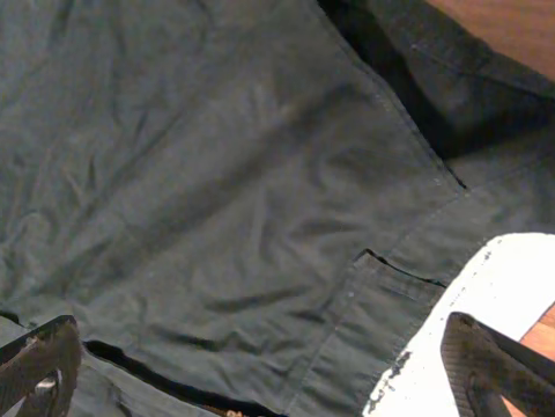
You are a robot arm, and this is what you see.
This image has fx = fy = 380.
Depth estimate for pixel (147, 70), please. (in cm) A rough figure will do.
21 cm.
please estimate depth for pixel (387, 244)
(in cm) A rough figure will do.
Roughly 21 cm.
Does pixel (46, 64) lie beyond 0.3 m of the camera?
No.
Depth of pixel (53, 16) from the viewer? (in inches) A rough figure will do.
Around 9 in.
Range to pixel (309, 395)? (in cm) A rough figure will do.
That's 23 cm.
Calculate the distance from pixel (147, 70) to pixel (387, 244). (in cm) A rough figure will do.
Approximately 17 cm.
